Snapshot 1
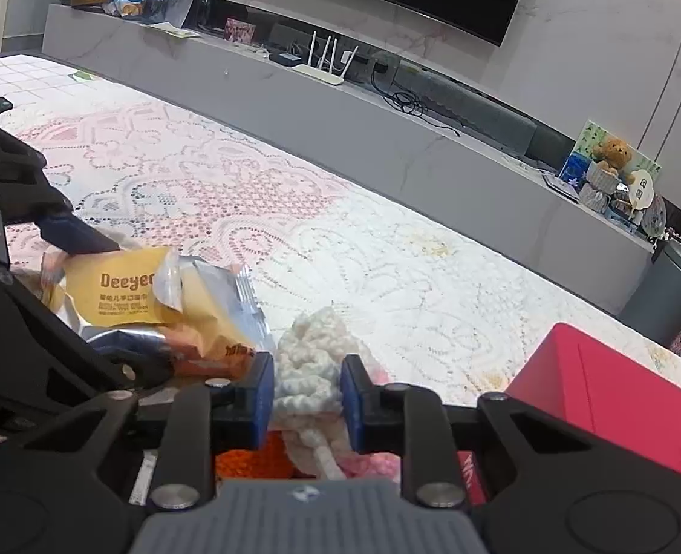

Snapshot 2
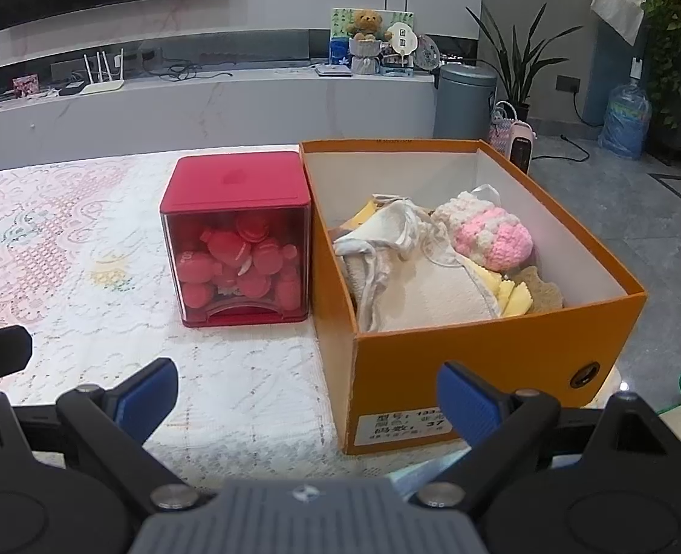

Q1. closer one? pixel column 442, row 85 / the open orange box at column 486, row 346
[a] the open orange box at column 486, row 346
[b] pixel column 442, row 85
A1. a

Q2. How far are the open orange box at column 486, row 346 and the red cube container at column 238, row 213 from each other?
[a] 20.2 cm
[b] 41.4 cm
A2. a

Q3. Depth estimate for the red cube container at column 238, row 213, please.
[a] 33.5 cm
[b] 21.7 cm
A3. a

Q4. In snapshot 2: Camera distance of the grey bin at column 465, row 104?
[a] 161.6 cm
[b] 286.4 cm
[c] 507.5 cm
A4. a

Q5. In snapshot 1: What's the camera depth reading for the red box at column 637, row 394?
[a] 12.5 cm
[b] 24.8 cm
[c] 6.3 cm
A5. a

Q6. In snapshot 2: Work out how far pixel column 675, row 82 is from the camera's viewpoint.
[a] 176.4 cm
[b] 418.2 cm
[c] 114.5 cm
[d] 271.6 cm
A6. a

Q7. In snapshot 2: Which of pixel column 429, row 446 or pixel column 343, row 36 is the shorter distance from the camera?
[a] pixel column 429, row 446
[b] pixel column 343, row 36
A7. a

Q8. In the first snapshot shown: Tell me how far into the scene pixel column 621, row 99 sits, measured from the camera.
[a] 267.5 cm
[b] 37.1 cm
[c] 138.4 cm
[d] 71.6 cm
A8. c

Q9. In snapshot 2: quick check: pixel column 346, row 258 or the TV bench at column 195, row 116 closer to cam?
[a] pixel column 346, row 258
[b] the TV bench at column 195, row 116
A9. a

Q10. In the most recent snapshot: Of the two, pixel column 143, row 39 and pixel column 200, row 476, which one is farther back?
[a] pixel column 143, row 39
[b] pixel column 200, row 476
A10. a

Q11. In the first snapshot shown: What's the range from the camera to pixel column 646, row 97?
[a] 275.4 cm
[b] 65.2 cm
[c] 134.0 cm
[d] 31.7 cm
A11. c

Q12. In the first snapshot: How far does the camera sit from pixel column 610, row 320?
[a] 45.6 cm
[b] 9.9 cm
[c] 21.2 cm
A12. a

